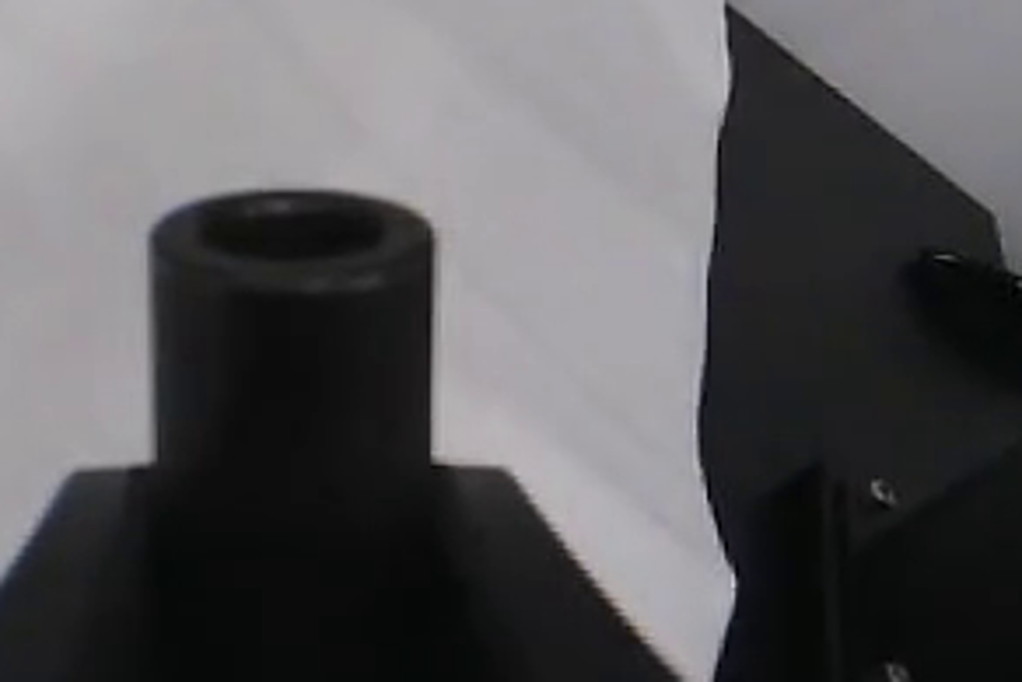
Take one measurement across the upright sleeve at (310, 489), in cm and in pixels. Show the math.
Real size ≈ 1.8 cm
Edge pixels: (152, 489), (435, 489)
Size in the image = 435 - 152 = 283 px
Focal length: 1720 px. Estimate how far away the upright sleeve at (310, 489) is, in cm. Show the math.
Distance = focal length · real size / size in the image = 1720 · 1.8 / 283 = 10.9 cm
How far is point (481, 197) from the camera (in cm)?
48.9
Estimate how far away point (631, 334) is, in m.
0.489
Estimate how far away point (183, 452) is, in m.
0.107
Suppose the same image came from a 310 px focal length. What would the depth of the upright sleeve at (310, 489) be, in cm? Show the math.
Distance = focal length · real size / size in the image = 310 · 1.8 / 283 = 2.0 cm
